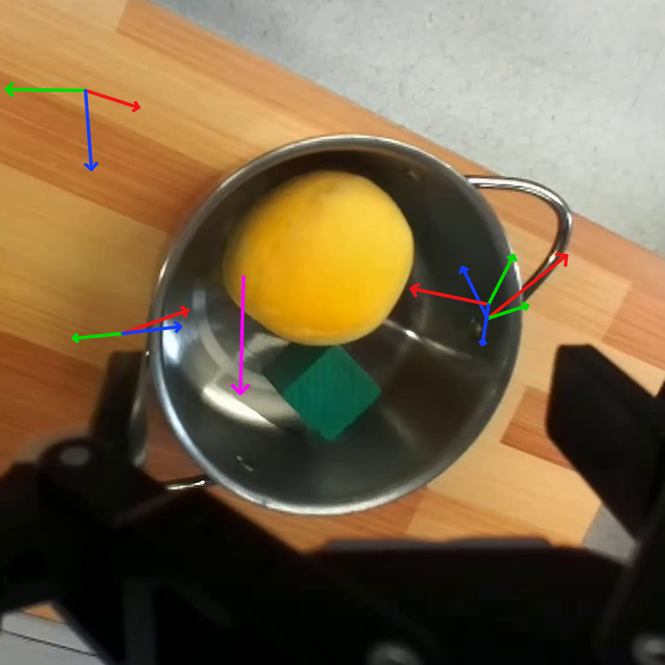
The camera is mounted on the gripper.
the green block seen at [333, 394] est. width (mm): 39
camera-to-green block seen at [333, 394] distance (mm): 285
